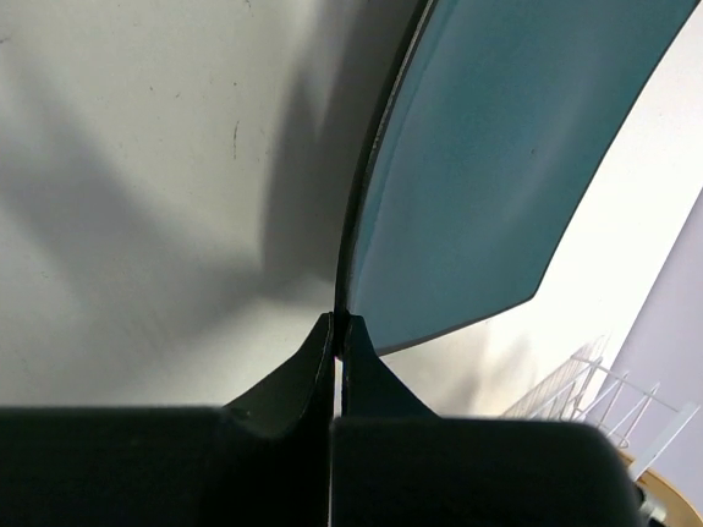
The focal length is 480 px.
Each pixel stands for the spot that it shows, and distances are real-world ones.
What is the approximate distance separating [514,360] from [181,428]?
38.6 centimetres

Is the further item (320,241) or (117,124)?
(320,241)

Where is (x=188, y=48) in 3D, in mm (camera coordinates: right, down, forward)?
(-38, -50, 112)

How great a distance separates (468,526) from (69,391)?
0.487 feet

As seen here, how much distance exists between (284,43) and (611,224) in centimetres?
31.3

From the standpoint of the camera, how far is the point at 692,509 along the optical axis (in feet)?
1.45

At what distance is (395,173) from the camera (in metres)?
0.15

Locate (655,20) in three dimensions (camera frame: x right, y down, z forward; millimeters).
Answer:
(139, -111, 213)

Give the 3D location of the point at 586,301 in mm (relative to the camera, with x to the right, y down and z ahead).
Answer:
(209, 34, 420)

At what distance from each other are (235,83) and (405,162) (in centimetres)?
5.7

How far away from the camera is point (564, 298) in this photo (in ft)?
1.24

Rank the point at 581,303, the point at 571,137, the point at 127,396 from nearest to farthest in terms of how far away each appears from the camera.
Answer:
the point at 127,396
the point at 571,137
the point at 581,303

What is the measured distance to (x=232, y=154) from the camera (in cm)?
13.4

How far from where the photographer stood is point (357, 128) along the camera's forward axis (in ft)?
0.51

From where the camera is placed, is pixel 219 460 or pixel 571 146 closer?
pixel 219 460

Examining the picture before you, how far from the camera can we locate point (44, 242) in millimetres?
116

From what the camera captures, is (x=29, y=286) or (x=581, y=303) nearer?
(x=29, y=286)

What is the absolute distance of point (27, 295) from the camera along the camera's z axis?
4.74 inches

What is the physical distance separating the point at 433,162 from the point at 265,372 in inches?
4.18

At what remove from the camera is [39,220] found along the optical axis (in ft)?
0.37

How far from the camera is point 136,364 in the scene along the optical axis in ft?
0.50

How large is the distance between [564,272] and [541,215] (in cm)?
12.4

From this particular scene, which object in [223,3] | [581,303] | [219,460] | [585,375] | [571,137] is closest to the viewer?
[219,460]
